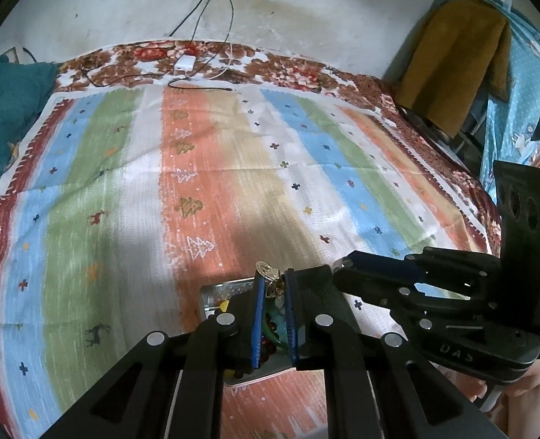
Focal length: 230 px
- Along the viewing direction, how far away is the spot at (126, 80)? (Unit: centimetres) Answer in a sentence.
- The estimated depth of the spot at (126, 80) from the camera is 50.8 centimetres.
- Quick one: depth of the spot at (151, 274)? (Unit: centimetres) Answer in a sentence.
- Along the camera's viewing axis, the spot at (151, 274) is 23.1 centimetres out.
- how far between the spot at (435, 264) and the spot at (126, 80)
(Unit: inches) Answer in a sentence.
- The actual distance between the spot at (435, 264) and the spot at (126, 80) is close to 33.1 inches.
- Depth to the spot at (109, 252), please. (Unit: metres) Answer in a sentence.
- Relative to the camera, the spot at (109, 252) sits at a depth of 0.228 metres.
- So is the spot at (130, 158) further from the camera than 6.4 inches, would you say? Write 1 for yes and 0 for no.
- 1
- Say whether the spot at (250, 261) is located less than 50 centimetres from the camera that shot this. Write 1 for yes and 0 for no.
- 1
